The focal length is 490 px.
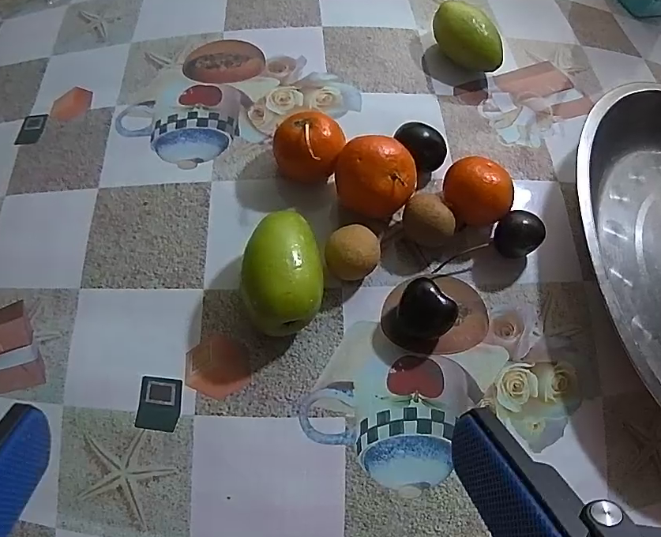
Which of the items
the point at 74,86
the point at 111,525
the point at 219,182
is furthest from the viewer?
the point at 74,86

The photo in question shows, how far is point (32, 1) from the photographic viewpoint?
32.3 cm

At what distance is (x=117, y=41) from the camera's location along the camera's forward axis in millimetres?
298

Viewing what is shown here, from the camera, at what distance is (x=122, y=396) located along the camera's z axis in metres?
0.21

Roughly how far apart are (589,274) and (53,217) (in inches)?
11.91

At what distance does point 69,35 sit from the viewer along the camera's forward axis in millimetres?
301

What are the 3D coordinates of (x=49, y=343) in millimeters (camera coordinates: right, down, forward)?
(-141, 39, 214)

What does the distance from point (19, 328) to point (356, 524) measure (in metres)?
0.20

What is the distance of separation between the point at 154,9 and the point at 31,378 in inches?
10.85

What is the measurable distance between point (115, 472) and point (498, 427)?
0.563 feet

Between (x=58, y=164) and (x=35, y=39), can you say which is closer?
(x=58, y=164)

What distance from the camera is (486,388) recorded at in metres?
0.22

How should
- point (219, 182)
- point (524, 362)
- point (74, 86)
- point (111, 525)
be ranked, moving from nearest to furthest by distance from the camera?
point (111, 525)
point (524, 362)
point (219, 182)
point (74, 86)

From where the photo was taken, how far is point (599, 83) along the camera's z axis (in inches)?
11.72

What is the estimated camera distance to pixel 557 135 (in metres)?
0.28

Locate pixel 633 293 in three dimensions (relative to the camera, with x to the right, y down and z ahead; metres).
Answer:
(0.174, 0.014, 0.237)

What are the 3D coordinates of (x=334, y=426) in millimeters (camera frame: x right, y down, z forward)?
(3, 69, 206)

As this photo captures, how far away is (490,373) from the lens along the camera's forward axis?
8.66 inches

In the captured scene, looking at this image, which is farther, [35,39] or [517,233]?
[35,39]

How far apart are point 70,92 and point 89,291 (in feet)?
0.50

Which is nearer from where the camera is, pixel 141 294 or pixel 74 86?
pixel 141 294

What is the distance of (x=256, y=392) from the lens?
0.692 ft

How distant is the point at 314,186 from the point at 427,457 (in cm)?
14.7
